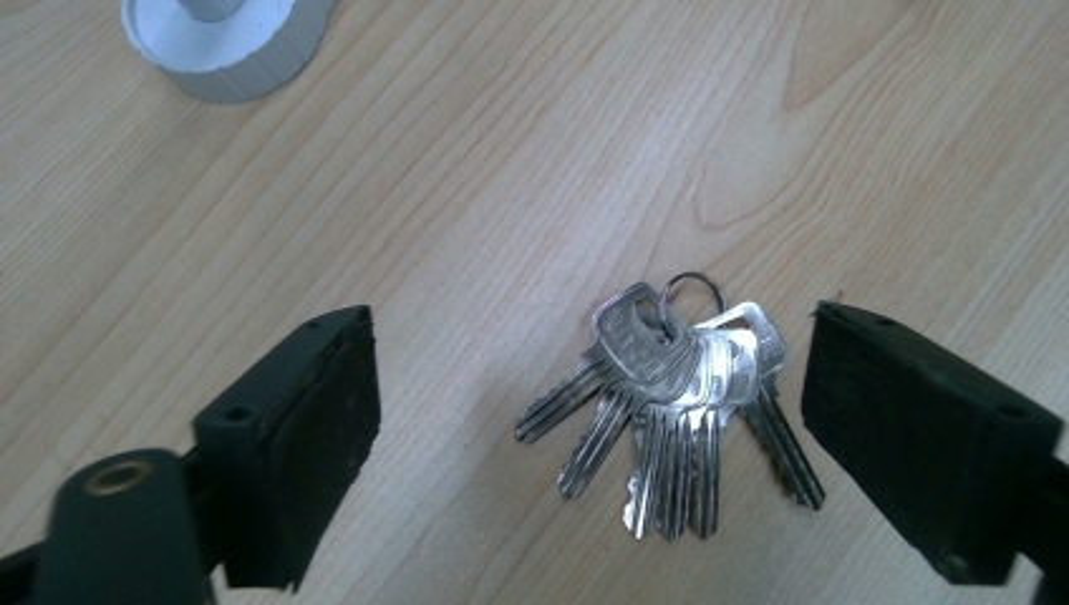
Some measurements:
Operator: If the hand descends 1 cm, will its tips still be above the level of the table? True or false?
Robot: true
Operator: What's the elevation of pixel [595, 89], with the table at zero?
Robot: about 0.0 cm
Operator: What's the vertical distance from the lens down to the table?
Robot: about 14.5 cm
